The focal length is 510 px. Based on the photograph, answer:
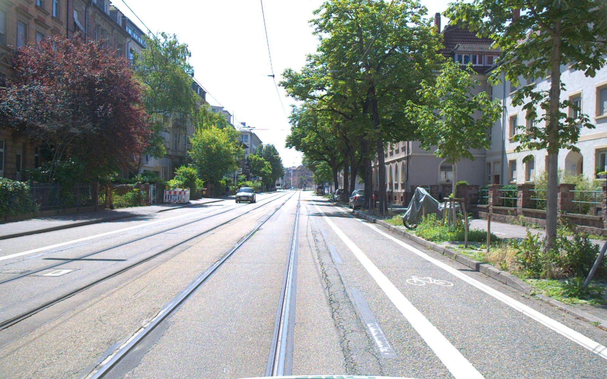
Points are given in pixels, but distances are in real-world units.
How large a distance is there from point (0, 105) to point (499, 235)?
22903 mm

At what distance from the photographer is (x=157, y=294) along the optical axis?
726 centimetres

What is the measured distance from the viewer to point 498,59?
1093 centimetres

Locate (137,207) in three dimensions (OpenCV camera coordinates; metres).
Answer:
(-11.46, 1.32, 34.34)

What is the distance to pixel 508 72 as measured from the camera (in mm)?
11069

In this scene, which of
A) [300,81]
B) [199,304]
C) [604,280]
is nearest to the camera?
[199,304]

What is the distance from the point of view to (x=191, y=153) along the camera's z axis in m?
65.5

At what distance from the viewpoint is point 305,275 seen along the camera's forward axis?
9.08 metres

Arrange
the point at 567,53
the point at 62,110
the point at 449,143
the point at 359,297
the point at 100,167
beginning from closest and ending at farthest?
the point at 359,297 < the point at 567,53 < the point at 449,143 < the point at 62,110 < the point at 100,167

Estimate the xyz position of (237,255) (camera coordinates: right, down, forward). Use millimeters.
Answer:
(-1603, 1491, 11562)

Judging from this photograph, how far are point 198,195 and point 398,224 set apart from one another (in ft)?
128

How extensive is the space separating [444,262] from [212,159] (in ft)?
187

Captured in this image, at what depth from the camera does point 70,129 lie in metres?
24.0

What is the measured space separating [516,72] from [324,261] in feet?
18.8

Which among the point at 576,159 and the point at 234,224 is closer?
the point at 234,224

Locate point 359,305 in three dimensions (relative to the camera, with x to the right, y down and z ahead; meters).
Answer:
(0.68, 1.51, 6.79)

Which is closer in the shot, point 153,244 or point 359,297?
point 359,297

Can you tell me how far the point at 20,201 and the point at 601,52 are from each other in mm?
20632

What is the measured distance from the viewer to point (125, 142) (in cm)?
2570

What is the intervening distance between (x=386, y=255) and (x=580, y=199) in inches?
403

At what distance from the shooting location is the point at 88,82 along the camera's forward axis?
25922 millimetres

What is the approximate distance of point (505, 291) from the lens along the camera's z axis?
324 inches

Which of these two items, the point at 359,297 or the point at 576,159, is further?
the point at 576,159
